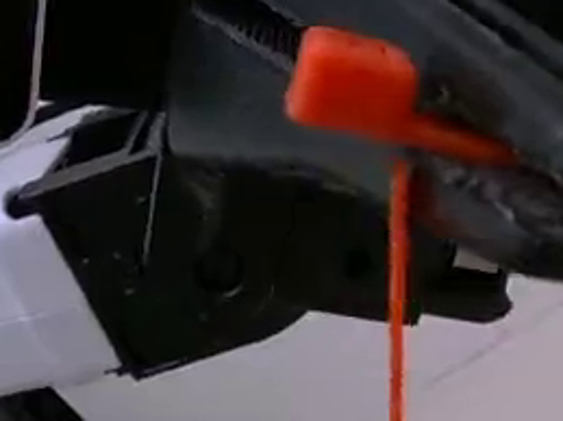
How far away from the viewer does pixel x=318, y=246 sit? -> 5.5 inches
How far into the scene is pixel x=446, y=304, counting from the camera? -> 5.9 inches
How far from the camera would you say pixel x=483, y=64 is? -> 2.4 inches
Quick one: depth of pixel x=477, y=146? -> 2.4 inches
